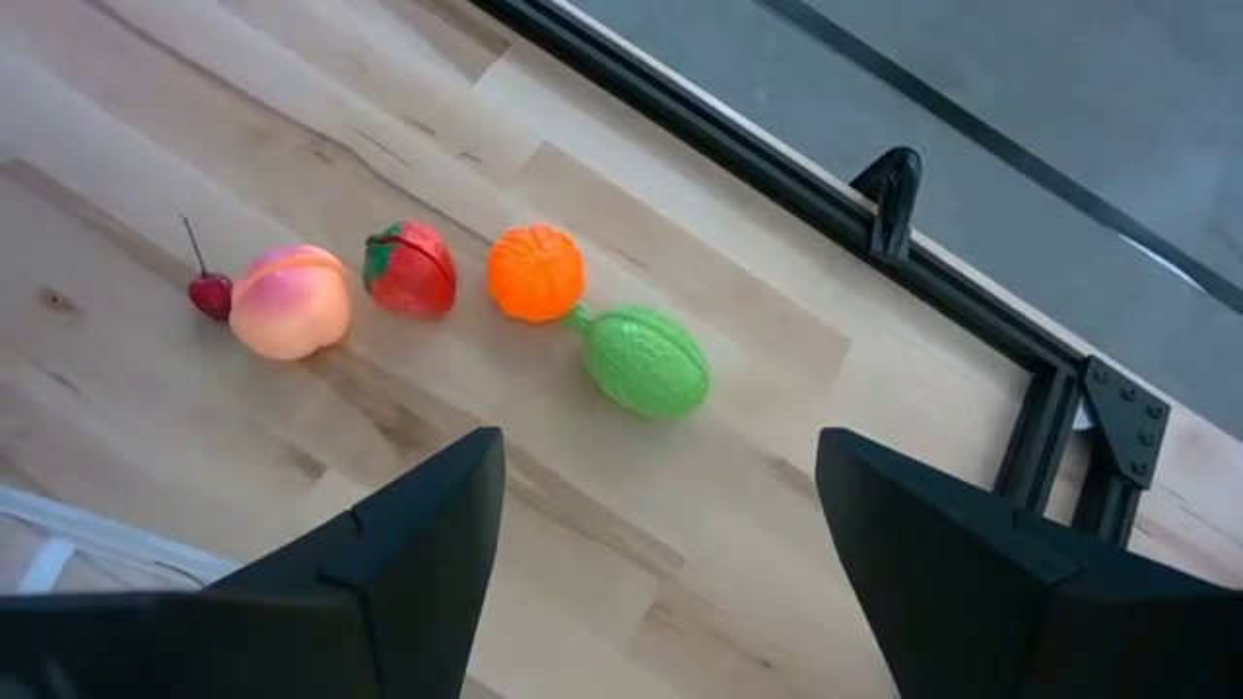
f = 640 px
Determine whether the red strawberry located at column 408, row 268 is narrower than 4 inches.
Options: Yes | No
Yes

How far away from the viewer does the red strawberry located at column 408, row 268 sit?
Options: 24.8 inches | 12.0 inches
12.0 inches

